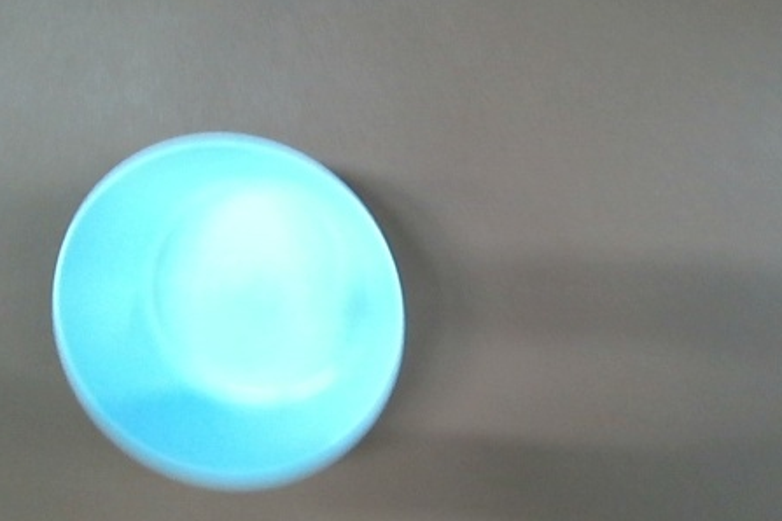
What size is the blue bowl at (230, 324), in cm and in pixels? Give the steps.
Real size ≈ 12.3 cm
Edge pixels: (228, 133), (228, 488)
Apparent size = 488 − 133 = 355 px
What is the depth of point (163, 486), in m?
0.286
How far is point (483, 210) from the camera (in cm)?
26.2
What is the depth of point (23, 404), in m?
0.282
